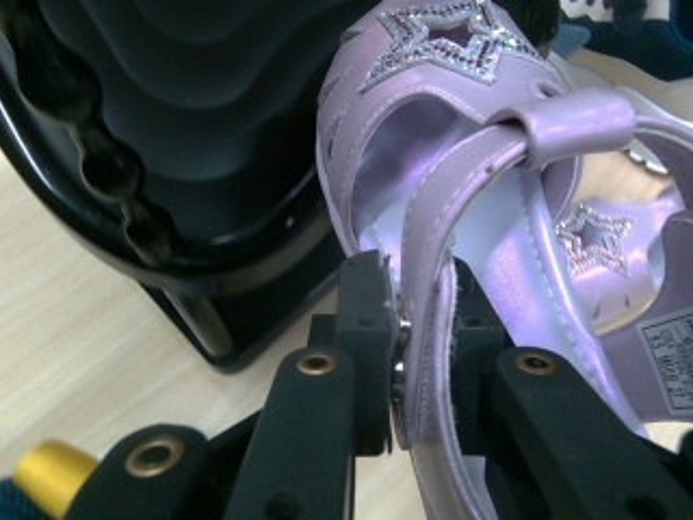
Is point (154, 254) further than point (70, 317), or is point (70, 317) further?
point (70, 317)

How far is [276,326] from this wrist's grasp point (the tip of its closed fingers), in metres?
0.153

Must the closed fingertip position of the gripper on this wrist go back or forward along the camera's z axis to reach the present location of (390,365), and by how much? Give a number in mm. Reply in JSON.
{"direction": "back", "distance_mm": 30}

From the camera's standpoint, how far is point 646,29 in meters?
0.287

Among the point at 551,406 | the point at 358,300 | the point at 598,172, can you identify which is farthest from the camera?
the point at 598,172

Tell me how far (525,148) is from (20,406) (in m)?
0.275

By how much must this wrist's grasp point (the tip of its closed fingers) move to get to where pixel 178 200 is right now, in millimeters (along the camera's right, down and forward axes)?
(-74, -28, 61)

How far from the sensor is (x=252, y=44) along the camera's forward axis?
18.5 cm

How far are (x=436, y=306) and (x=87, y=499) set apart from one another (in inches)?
2.29

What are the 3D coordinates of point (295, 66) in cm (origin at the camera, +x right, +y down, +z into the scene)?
(-2.0, -7.8, 18.8)

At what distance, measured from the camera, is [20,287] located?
0.275m

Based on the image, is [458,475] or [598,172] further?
[598,172]

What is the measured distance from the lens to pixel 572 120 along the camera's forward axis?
0.246ft

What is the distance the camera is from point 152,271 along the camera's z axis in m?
0.163

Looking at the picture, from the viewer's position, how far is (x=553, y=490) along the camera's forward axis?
0.176 ft

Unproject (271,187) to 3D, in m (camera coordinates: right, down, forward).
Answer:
(-0.028, -0.027, 0.177)

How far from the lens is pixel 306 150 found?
18.4 centimetres

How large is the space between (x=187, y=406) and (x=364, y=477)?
9.8 centimetres

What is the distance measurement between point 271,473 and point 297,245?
127 millimetres

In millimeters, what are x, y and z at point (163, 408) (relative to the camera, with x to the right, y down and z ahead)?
(-95, 77, 243)

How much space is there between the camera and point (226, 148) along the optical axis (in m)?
0.186

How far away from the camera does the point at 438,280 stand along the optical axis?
0.086 m

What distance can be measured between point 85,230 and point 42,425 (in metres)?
0.137

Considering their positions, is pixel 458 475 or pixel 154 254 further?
pixel 154 254

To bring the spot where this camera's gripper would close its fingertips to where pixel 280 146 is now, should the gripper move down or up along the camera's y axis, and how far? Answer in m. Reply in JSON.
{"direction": "up", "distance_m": 0.052}

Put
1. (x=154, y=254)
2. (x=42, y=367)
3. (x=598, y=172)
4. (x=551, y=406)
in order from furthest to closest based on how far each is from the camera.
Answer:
(x=598, y=172)
(x=42, y=367)
(x=154, y=254)
(x=551, y=406)

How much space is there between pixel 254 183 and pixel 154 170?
3.8 cm
